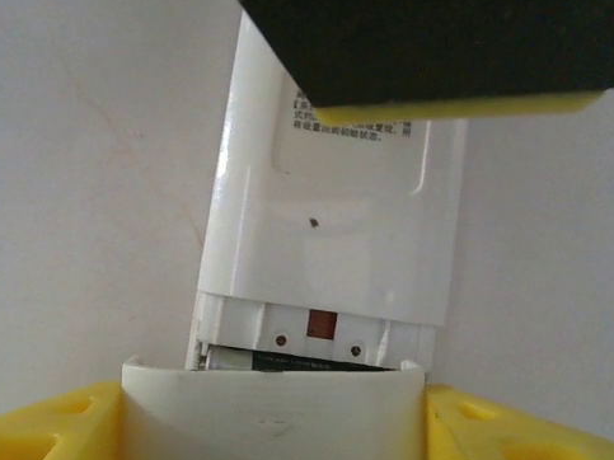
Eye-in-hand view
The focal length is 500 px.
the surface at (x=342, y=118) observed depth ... 6.4 centimeters
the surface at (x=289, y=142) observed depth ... 10.2 centimeters
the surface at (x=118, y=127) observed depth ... 11.3 centimeters
